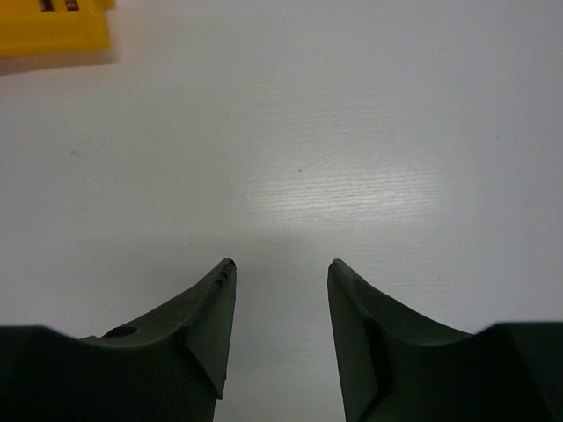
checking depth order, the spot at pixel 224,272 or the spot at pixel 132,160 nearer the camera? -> The spot at pixel 224,272.
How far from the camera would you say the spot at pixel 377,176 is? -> ~11.9 inches.
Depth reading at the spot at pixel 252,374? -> ~11.4 inches.
